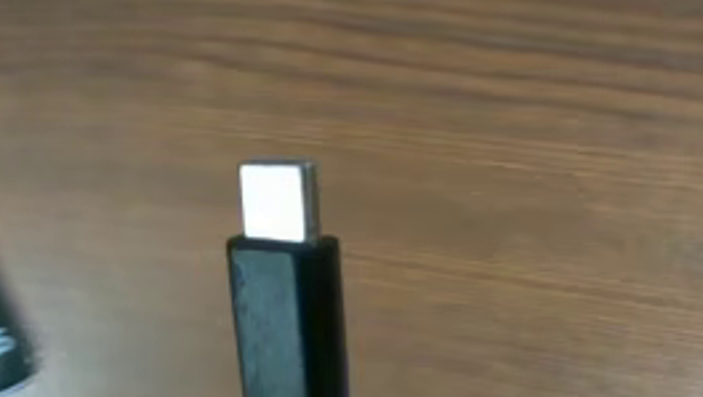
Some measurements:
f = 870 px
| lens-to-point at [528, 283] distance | 13 in. |
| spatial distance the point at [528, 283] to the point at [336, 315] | 10 in. |
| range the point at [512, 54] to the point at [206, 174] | 5 in. |
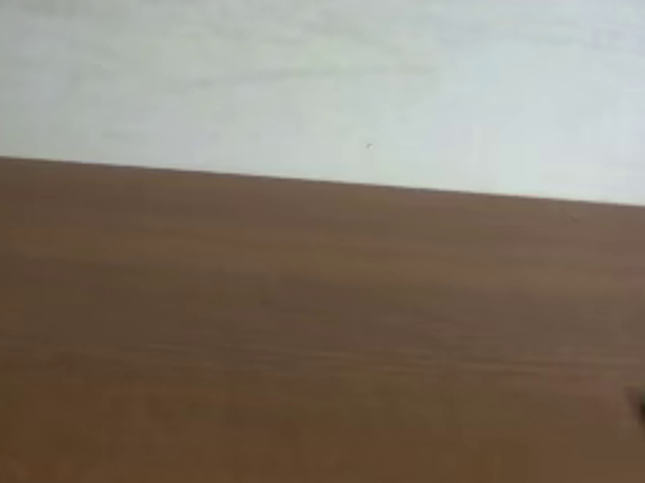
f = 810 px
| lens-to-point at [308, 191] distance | 24 in. |
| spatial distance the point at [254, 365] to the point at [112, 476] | 4 in. |
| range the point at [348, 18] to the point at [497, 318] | 9 in. |
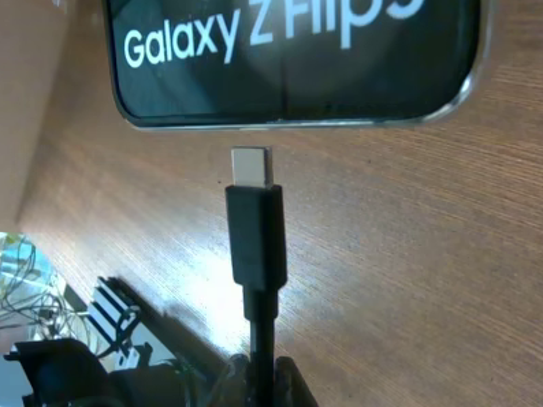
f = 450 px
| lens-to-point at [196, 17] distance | 3 in. |
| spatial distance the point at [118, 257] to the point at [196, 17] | 20 in. |
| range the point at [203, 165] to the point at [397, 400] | 11 in. |
